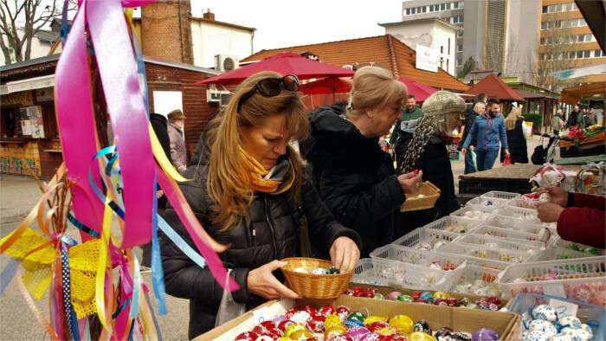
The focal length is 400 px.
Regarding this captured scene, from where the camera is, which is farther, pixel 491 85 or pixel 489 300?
pixel 491 85

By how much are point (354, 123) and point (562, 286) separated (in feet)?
4.34

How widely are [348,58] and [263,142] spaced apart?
20974mm

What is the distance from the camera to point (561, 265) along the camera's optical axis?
1.85 meters

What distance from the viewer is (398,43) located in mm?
21344

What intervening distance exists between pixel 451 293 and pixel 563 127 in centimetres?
1932

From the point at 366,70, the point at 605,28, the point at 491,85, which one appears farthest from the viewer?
the point at 491,85

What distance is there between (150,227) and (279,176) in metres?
0.83

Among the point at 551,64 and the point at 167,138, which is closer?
the point at 167,138

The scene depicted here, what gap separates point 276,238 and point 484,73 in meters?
33.7

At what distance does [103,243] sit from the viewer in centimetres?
91

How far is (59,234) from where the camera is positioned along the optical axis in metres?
0.97

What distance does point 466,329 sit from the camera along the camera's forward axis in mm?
1415

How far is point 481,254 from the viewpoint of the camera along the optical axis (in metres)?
2.42

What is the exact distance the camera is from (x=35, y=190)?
33.3 ft

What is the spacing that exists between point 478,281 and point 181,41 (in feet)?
62.5

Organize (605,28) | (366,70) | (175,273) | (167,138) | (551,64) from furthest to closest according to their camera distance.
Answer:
(551,64)
(167,138)
(366,70)
(605,28)
(175,273)

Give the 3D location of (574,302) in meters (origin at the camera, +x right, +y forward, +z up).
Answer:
(1.02, 1.51, -0.50)

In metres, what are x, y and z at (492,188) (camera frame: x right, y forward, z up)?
(2.18, 4.64, -0.20)

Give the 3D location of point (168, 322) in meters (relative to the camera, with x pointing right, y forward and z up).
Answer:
(-1.19, 3.54, -1.34)

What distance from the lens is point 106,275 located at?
101 centimetres

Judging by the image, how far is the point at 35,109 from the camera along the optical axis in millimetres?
11391
